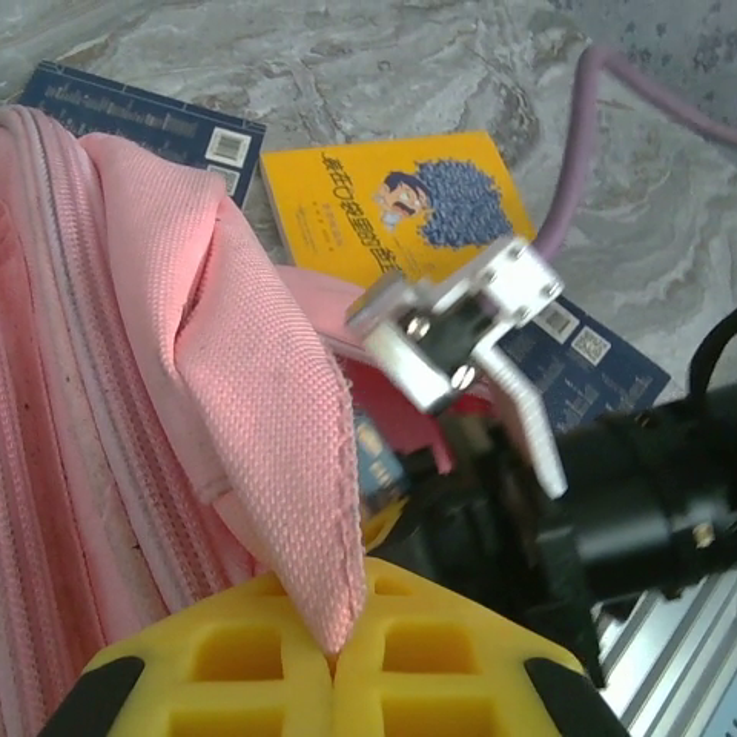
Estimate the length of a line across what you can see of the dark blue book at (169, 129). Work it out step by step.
Real size ≈ 18.9 cm
Endpoints: (33, 70), (255, 166)
Size in the image = √((255 - 33)² + (166 - 70)²) = 242 px
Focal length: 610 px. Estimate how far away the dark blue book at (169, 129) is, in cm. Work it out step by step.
Depth = focal length × real size / size in the image = 610 × 18.9 / 242 = 47.6 cm
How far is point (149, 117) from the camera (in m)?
0.475
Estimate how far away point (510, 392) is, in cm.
16.9
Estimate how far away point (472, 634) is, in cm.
6.8
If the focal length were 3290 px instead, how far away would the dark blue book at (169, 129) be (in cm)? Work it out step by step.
Depth = focal length × real size / size in the image = 3290 × 18.9 / 242 = 256.9 cm
